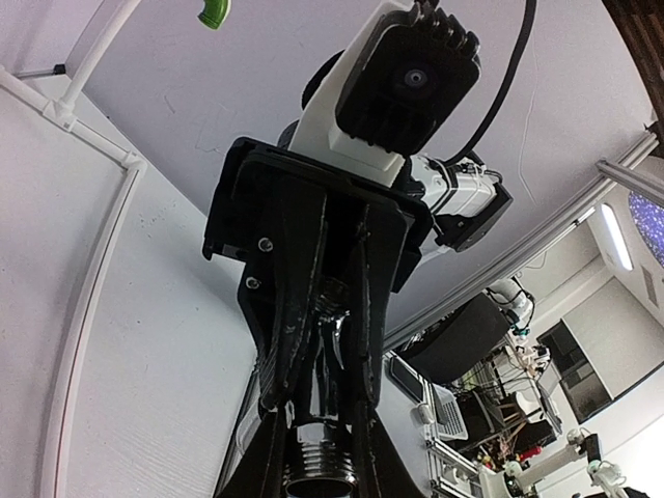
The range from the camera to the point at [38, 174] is 16.4 inches.
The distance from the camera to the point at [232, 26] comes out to 22.6 inches.
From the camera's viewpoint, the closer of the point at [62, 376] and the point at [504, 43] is the point at [62, 376].
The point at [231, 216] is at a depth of 6.4 inches.
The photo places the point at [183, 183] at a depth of 28.4 inches.
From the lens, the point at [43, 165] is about 17.0 inches away.
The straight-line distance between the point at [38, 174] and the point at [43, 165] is 0.9 inches.
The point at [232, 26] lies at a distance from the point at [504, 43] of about 20.3 inches.
